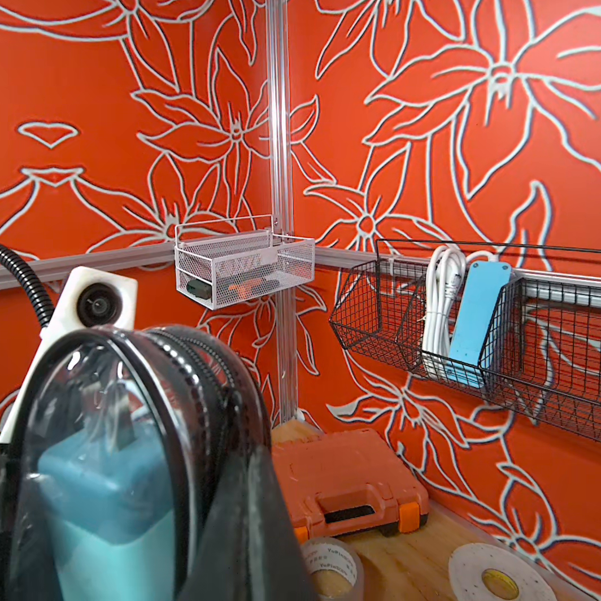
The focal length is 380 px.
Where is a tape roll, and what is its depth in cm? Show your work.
Pixel: (488, 574)
Endpoints: (449, 572), (536, 572)
Span in pixels = 536 - 449 = 87 px
Real span ≈ 12.0 cm
Distance from the camera = focal length · real span / span in pixels = 380 · 12.0 / 87 = 52.4 cm
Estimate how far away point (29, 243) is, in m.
0.604
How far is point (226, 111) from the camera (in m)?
0.804
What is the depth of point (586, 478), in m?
0.519
